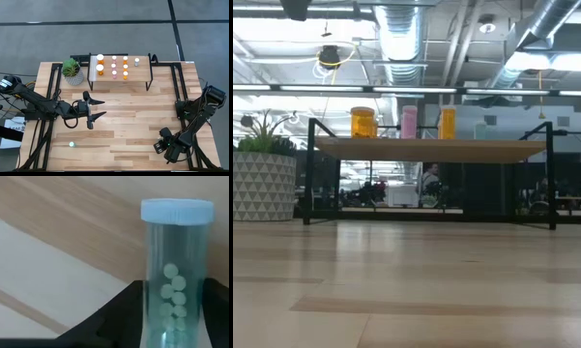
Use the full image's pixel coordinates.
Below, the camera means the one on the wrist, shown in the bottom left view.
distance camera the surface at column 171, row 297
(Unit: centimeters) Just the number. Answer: 9.7
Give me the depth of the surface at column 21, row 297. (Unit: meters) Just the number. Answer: 0.141
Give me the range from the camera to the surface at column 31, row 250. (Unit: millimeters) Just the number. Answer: 130
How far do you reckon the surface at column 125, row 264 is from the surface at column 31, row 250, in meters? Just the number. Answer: 0.050
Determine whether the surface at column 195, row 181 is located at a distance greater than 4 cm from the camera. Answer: yes
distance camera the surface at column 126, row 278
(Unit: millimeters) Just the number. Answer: 118
